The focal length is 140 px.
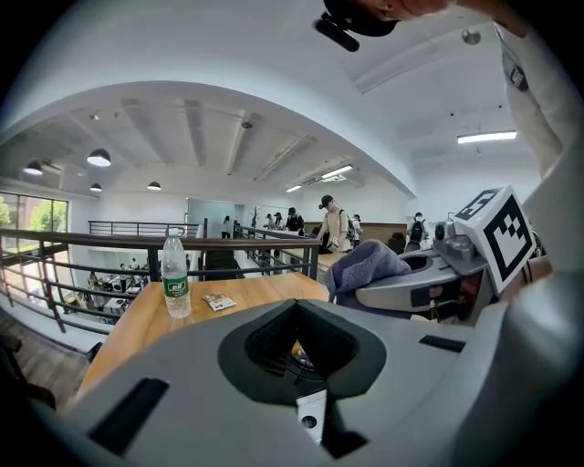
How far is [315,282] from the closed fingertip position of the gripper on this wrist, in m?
0.809

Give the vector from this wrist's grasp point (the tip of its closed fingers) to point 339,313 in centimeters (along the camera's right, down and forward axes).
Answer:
(2.3, -0.1, -3.1)

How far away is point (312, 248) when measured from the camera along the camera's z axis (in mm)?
1247

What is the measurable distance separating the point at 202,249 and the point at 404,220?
453.4 cm

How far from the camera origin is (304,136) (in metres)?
2.930

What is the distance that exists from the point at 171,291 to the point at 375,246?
563 mm

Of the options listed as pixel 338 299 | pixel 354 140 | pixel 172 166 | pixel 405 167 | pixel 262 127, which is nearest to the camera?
pixel 338 299

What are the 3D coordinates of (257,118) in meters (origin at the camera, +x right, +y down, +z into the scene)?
(-0.624, -2.076, 2.027)

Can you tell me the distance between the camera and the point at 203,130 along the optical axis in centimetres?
281.9

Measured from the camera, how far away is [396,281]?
10.8 cm

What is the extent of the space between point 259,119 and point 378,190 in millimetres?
3926

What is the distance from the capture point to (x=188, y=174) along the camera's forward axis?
4.358 m

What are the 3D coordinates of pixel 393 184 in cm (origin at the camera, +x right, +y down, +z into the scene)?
(207.2, -99.0, 237.3)

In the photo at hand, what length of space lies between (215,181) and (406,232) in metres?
6.846

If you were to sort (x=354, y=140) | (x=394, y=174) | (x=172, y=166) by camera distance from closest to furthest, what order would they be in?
1. (x=354, y=140)
2. (x=394, y=174)
3. (x=172, y=166)

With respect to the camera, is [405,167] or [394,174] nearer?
[394,174]

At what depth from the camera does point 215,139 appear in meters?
3.260

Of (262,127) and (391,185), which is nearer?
(262,127)

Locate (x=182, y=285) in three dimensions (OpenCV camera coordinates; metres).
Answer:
(-0.374, 0.182, 0.382)

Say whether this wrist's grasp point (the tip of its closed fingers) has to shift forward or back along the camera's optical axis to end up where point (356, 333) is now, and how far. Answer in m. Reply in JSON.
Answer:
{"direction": "back", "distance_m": 0.054}

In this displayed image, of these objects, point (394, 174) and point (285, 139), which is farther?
point (285, 139)

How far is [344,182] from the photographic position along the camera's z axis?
5.009 meters

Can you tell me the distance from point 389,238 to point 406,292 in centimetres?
465.5

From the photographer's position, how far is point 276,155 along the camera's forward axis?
13.534ft

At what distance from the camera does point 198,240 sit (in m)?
0.772

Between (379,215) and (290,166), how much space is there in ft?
11.564

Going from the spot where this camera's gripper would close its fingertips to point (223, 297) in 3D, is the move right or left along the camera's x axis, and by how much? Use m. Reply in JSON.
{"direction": "left", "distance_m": 0.311}
